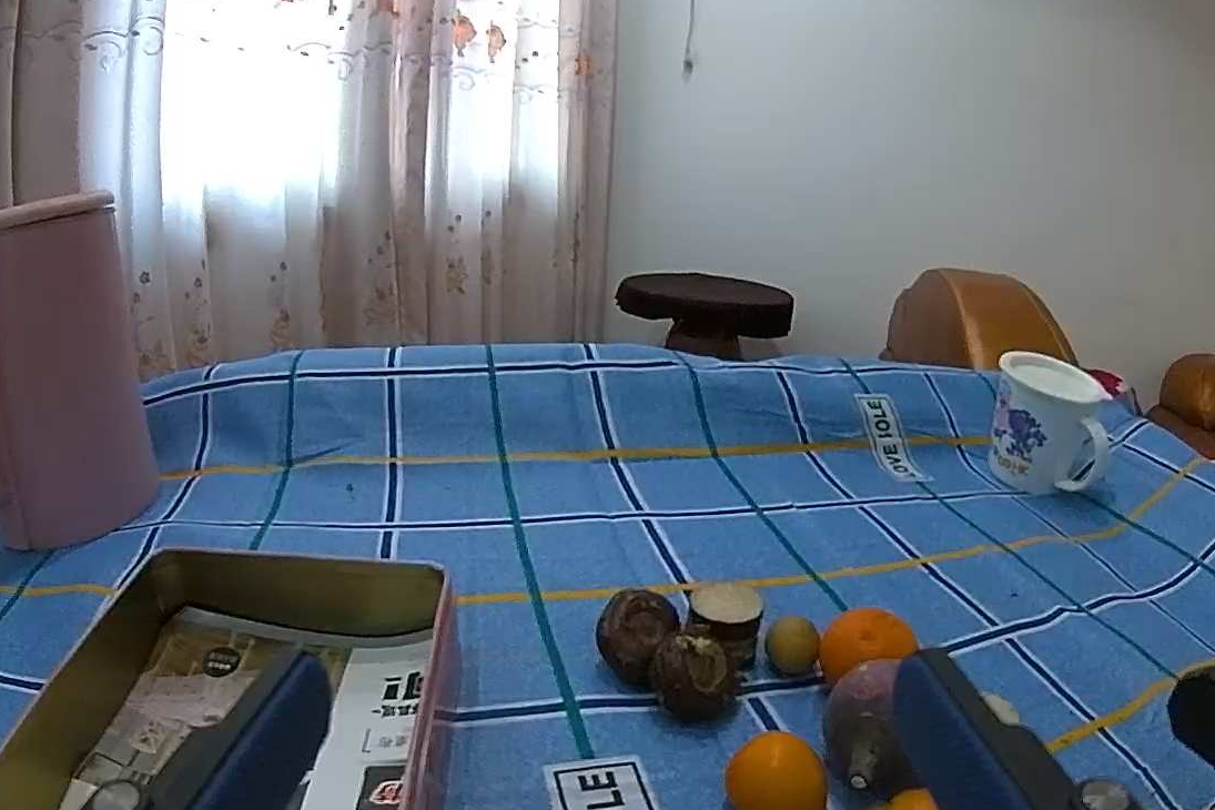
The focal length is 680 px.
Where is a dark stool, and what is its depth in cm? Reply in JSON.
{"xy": [711, 310], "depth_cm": 212.0}
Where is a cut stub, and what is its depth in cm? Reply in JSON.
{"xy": [724, 610], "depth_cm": 29.1}
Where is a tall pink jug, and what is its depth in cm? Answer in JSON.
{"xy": [63, 439], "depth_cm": 31.8}
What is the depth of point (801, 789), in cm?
20.2
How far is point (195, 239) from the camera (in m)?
0.99
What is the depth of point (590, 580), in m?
0.35
